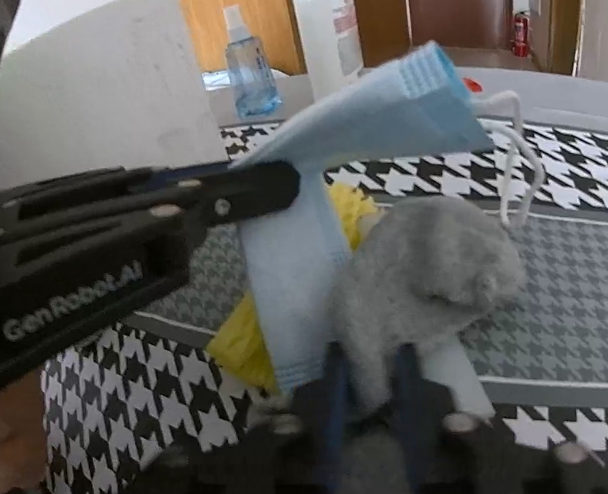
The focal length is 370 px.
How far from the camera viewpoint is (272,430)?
0.254 ft

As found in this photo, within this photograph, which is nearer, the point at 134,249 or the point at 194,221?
the point at 134,249

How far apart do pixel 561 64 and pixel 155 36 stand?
2746 mm

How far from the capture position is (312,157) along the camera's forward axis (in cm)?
12.9

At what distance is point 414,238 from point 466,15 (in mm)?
3746

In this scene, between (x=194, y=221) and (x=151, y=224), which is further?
(x=194, y=221)

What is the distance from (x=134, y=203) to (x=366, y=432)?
0.097 meters

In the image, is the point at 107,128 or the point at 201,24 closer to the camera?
the point at 107,128

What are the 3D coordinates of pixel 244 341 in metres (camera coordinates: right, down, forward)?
(-0.024, 0.036, 0.139)

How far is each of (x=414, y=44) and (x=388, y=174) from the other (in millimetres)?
3703

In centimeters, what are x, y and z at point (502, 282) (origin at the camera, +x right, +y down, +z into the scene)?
(7.4, 1.3, 12.3)

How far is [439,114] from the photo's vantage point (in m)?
0.094

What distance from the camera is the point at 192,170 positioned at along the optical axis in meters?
0.131

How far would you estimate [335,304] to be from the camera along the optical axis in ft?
0.395

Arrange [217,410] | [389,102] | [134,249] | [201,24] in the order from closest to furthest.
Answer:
[134,249] → [389,102] → [217,410] → [201,24]

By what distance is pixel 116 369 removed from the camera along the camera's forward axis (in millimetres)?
173

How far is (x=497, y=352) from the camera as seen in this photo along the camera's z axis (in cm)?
12.8

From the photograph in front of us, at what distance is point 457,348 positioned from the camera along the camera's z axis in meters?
0.122

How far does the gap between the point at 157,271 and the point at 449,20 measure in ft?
12.533

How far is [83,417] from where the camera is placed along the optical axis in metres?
0.155

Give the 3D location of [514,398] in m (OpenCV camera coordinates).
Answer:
(0.077, 0.057, 0.112)

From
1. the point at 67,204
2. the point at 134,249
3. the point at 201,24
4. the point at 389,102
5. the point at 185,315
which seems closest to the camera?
the point at 134,249

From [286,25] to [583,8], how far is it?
4.750 ft
